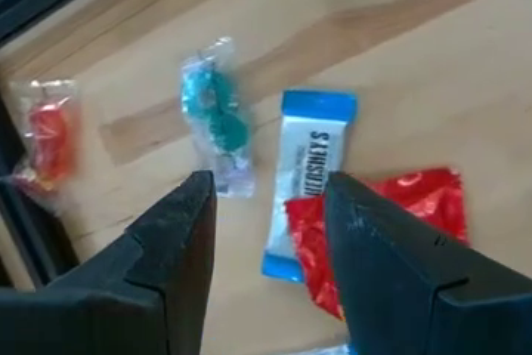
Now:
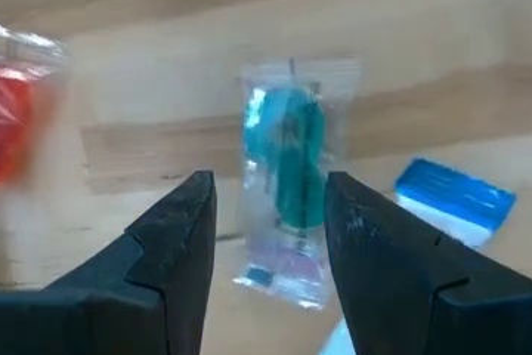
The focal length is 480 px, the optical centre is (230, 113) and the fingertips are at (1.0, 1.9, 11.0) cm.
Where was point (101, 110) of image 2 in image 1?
[105, 113]
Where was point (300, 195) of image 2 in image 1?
[221, 131]
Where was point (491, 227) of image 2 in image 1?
[348, 120]
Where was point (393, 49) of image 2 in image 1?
[258, 26]
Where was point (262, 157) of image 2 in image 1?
[195, 116]
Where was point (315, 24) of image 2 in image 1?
[208, 24]
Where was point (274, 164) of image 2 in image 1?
[205, 120]
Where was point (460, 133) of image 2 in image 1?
[315, 67]
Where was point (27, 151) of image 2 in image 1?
[71, 150]
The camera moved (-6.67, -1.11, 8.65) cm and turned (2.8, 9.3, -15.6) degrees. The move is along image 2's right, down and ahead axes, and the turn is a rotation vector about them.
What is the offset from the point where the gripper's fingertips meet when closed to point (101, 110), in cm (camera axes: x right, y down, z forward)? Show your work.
Same point in image 1: (105, 113)
Lens distortion: small
Corrected for the turn = (105, 113) rotated by (-2.8, -9.3, 15.6) degrees = (20, 90)
Disparity in x = 20 − 101 = -81 px
Pixels from centre = 20 − 230 = -210 px
Depth = (focal length × move right − pixels from centre × move ahead) / disparity = (480 × (-6.67) − (-210) × 8.65) / (-81) = (-3201.6 − (-1816.5)) / (-81) = -1385.1 / (-81) = 17.1 cm
Right of the camera = (x − centre x) × depth / focal length = (101 − 230) × 17.1 / 480 = -4.6 cm
Down from the camera = (y − centre y) × depth / focal length = (110 − 113) × 17.1 / 480 = -0.1 cm
Offset = (right, down, depth) − fingertips = (-4.6, -0.1, 17.1) − (1.0, 1.9, 11.0) = (-5.6, -2.0, 6.1) cm
Between the fingers? no
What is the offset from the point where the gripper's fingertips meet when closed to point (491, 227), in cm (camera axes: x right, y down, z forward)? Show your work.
Same point in image 1: (348, 120)
Lens distortion: small
Corrected for the turn = (348, 120) rotated by (-2.8, -9.3, 15.6) degrees = (260, 163)
Disparity in x = 260 − 491 = -231 px
Pixels from centre = 260 − 230 = 30 px
Depth = (focal length × move right − pixels from centre × move ahead) / disparity = (480 × (-6.67) − 30 × 8.65) / (-231) = (-3201.6 − 259.5) / (-231) = -3461.1 / (-231) = 15.0 cm
Right of the camera = (x − centre x) × depth / focal length = (491 − 230) × 15.0 / 480 = 8.2 cm
Down from the camera = (y − centre y) × depth / focal length = (227 − 113) × 15.0 / 480 = 3.6 cm
Offset = (right, down, depth) − fingertips = (8.2, 3.6, 15.0) − (1.0, 1.9, 11.0) = (7.2, 1.7, 4.0) cm
Between the fingers? no
